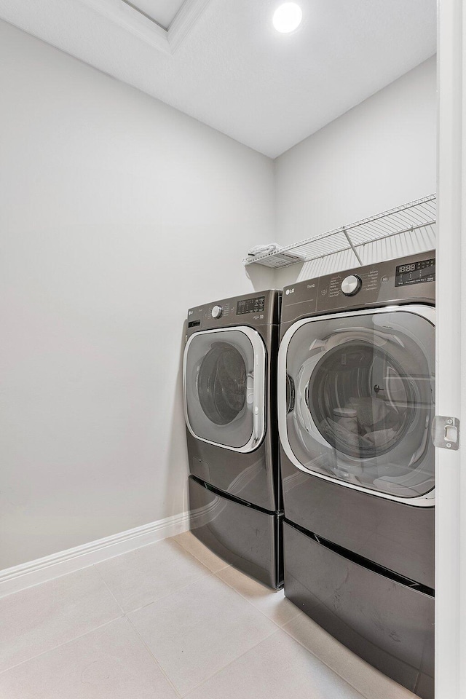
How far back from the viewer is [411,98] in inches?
73.9

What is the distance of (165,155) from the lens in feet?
6.95

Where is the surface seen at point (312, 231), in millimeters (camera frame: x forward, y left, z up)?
(2385, -517, 774)

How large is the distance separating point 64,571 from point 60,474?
0.45m

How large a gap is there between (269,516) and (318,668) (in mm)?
511

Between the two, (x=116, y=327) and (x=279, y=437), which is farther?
(x=116, y=327)

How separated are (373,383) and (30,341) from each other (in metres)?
1.45

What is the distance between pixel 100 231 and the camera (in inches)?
73.2

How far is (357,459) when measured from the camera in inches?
47.5

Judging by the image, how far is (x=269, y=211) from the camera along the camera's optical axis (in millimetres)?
2662

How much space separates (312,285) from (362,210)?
1022 mm

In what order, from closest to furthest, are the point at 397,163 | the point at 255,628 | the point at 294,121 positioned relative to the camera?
the point at 255,628, the point at 397,163, the point at 294,121

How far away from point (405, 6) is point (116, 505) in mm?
2649

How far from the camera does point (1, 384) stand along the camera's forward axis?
5.15 ft

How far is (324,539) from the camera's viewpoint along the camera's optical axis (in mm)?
1342

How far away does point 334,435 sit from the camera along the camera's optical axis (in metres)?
1.28

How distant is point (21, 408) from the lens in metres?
1.62

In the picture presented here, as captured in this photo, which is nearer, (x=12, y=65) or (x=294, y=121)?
(x=12, y=65)

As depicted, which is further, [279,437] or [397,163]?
[397,163]

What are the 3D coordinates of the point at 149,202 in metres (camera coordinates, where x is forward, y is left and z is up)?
(2.04, 0.47, 0.83)

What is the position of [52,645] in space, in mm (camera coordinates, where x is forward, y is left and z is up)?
(1286, 636, -1045)

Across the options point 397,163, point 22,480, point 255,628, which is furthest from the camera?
point 397,163

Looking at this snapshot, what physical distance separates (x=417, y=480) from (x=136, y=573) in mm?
1363
